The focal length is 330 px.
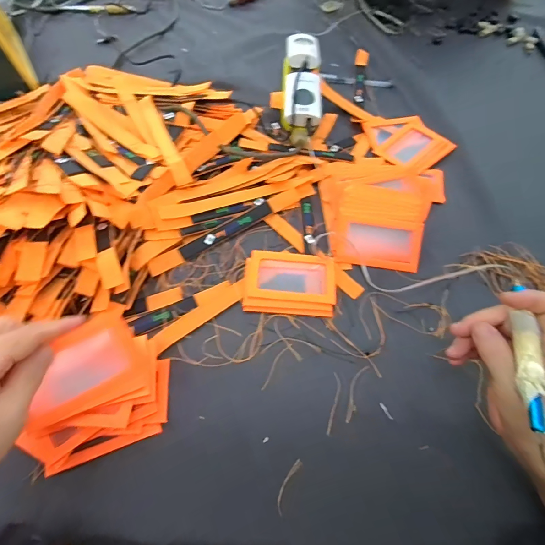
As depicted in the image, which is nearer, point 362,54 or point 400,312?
point 400,312

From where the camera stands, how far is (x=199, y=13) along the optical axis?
2.273ft

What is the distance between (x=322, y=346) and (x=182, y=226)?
0.756 feet

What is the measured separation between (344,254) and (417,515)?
27.9 centimetres

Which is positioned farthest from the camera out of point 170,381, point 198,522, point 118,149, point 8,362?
point 118,149

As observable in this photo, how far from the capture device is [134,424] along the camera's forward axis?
32.4 centimetres

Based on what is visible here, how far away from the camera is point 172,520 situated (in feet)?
0.987

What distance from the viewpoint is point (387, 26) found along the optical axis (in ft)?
2.221

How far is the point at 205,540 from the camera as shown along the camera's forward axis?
0.297 m

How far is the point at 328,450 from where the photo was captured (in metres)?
0.332

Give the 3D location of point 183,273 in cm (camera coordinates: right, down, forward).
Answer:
(-11.1, 0.1, 41.8)

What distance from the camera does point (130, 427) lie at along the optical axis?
12.69 inches

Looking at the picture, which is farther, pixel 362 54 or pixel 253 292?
pixel 362 54

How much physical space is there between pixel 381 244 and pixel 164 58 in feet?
1.716

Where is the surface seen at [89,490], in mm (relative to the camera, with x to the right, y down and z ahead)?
(-165, 196, 300)

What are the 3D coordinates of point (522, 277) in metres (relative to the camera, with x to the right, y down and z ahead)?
(0.321, 0.007, 0.430)

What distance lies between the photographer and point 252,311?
39.5 centimetres

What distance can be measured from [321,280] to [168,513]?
0.282m

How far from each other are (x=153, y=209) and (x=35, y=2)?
60.5 centimetres

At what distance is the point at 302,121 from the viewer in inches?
19.64

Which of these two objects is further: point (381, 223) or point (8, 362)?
point (381, 223)

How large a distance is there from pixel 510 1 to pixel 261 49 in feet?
2.060

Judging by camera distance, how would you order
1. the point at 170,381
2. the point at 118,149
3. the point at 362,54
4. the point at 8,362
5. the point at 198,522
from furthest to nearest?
the point at 362,54 → the point at 118,149 → the point at 170,381 → the point at 198,522 → the point at 8,362
